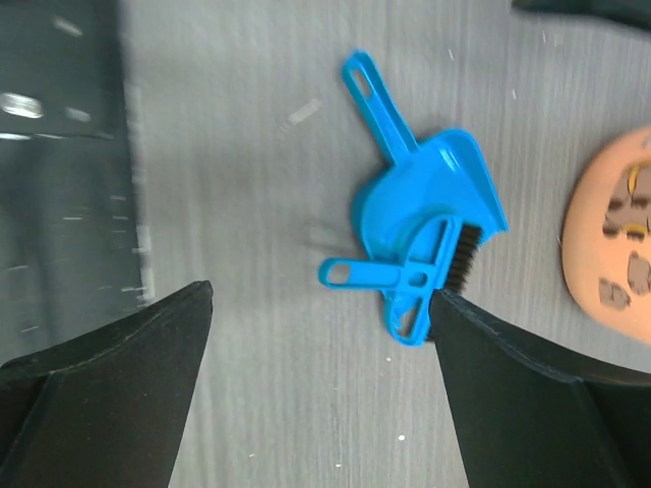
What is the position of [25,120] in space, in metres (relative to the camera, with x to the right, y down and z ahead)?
(-0.145, -0.059, 0.190)

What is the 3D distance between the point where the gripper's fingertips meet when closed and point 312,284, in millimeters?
129

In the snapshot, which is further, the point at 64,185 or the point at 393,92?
the point at 393,92

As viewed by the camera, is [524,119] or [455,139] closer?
[455,139]

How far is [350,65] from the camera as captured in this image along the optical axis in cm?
25.1

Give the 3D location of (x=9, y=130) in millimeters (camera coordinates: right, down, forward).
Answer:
(-151, -54, 188)

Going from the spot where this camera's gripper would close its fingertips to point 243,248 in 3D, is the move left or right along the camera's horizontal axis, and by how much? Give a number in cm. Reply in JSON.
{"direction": "left", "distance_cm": 5.0}

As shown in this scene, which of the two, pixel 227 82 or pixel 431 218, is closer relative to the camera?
pixel 227 82

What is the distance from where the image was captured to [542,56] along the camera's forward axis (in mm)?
328

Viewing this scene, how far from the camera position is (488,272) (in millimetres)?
351

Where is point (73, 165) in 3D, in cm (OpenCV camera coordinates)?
(-13.0, -4.0, 20.3)

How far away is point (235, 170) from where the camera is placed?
0.240 m

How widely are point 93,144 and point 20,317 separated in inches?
3.84

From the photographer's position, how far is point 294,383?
287 mm

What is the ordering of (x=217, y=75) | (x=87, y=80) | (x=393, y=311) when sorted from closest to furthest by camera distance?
(x=87, y=80) → (x=217, y=75) → (x=393, y=311)

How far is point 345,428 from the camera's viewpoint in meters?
0.315

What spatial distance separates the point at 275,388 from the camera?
0.280m

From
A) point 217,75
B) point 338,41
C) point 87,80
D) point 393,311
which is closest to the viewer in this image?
point 87,80

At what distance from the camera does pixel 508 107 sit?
1.060 feet

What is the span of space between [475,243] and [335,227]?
122mm

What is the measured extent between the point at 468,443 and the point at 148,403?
0.086 meters

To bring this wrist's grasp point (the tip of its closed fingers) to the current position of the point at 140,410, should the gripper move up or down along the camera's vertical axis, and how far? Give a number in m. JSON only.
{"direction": "down", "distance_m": 0.022}

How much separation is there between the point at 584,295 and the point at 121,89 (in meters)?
0.412

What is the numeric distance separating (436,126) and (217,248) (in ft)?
0.598

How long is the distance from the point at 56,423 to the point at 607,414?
85mm

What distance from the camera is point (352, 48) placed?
256mm

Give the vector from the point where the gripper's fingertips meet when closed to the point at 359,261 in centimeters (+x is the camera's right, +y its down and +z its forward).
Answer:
(2.5, -0.6, 12.2)
